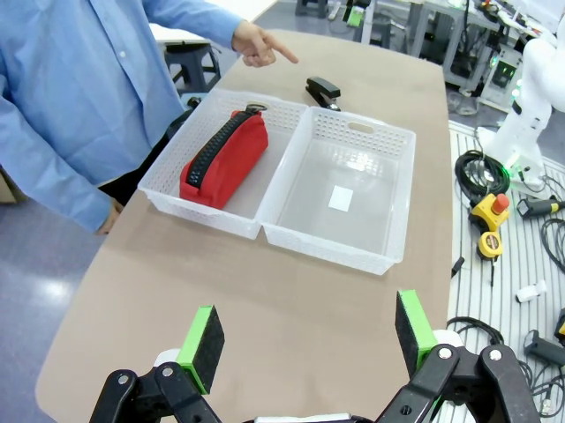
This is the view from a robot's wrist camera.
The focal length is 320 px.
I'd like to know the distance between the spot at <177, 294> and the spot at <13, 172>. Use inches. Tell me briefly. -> Best guess: 14.9 inches.
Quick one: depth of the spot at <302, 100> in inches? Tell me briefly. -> 28.9 inches or so.
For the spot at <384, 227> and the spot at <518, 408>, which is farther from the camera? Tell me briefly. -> The spot at <384, 227> lies farther out.
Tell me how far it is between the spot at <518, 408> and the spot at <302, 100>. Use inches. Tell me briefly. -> 29.5 inches or so.
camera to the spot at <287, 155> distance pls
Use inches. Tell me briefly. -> Approximately 20.8 inches.
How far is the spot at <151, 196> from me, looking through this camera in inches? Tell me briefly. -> The camera is 19.7 inches from the spot at <151, 196>.
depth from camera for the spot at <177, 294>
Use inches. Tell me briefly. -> It's about 18.6 inches away.
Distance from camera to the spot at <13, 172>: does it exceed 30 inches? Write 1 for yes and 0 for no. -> 0
